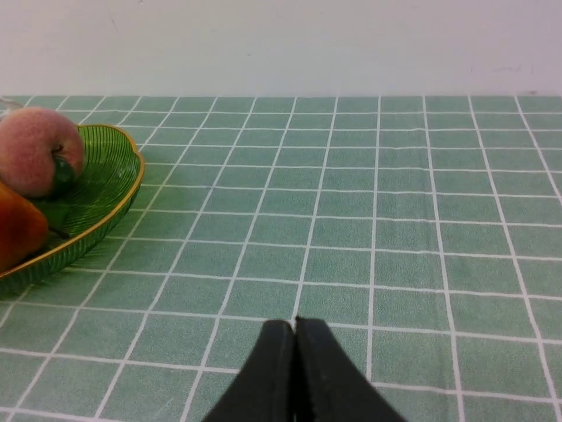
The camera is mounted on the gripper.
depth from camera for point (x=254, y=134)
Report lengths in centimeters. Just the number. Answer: 54.5
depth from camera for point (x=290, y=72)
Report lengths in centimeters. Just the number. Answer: 60.7
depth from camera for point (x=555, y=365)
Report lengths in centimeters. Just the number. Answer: 28.8
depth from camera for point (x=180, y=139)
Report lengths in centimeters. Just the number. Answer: 55.1
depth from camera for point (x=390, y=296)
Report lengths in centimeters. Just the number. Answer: 33.9
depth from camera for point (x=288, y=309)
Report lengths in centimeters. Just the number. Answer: 33.6
